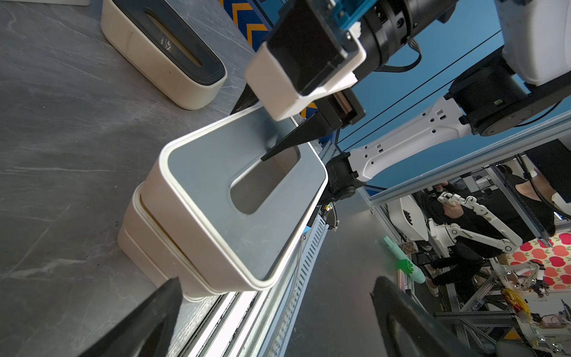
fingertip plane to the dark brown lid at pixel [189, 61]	13.3 inches
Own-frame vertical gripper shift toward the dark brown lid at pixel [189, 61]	up
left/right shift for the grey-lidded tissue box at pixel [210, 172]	2.0 inches left
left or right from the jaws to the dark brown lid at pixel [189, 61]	left
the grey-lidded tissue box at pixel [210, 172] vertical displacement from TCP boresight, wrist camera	0.8 inches up
